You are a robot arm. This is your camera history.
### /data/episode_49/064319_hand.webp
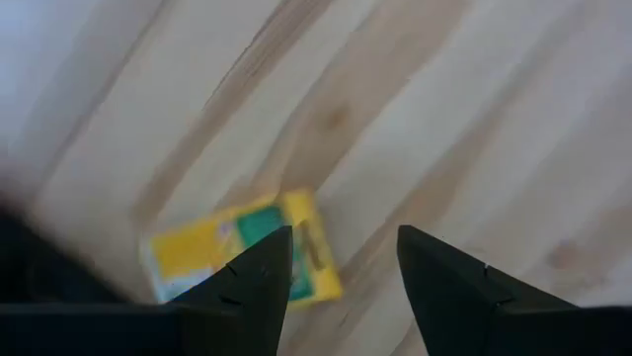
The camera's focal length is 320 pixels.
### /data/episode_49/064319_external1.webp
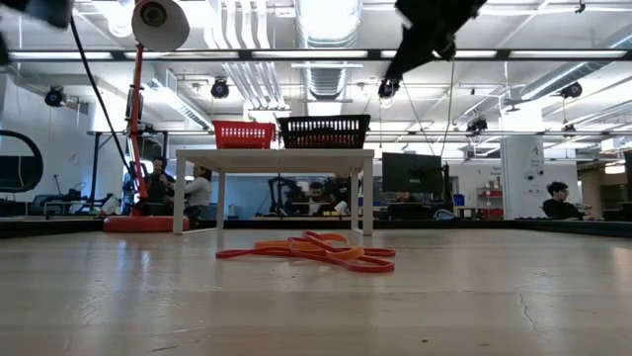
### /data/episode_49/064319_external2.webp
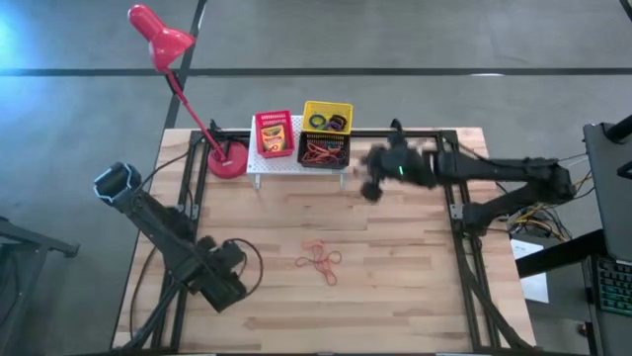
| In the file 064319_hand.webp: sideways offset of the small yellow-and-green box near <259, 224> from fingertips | Left: 5 cm |
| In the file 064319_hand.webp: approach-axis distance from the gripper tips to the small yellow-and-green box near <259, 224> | 8 cm |
